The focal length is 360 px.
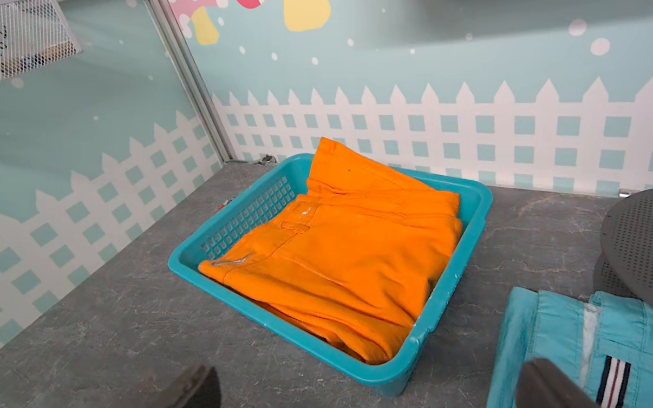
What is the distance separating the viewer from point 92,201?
77.4 cm

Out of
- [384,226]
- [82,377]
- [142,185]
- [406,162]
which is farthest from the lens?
[142,185]

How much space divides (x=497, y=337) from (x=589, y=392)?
0.103 metres

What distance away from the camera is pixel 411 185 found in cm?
48.1

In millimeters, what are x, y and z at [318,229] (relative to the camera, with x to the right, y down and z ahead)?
(-8, 32, 521)

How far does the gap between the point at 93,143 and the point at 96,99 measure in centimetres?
7.8

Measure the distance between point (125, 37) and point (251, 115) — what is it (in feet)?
0.911

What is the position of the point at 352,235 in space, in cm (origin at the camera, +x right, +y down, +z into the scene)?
(3.8, 3.9, 49.6)

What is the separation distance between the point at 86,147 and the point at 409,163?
2.038 ft

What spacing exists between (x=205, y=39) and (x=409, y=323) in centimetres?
71.7

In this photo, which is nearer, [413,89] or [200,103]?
[413,89]

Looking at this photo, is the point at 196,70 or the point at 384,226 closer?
the point at 384,226

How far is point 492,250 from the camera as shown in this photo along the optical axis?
0.496 meters

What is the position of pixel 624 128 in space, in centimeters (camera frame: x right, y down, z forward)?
(42.1, -9.9, 46.3)

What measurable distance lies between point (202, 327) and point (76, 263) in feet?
1.237

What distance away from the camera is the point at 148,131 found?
2.768 ft

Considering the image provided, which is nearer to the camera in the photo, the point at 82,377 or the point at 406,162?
the point at 82,377

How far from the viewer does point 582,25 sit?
0.430m

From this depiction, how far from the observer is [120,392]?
19.65 inches

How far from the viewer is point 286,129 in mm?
830

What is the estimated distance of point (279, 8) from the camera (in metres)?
0.671

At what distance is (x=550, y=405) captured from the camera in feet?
0.252

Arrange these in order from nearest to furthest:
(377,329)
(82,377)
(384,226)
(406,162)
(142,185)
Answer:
(377,329), (384,226), (82,377), (406,162), (142,185)
